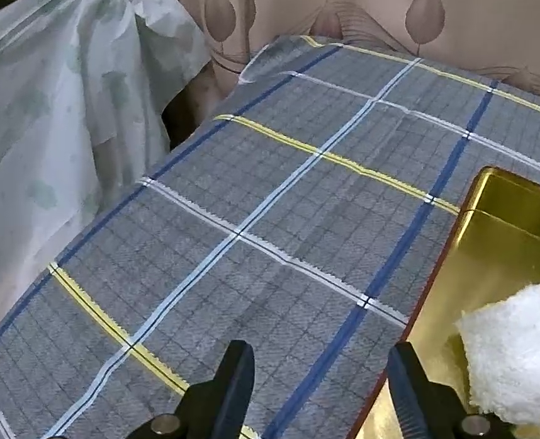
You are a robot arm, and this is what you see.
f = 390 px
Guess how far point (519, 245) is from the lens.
24.4cm, roughly.

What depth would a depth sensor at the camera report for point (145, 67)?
I'd estimate 71.5cm.

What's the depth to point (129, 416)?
19.5cm or so.

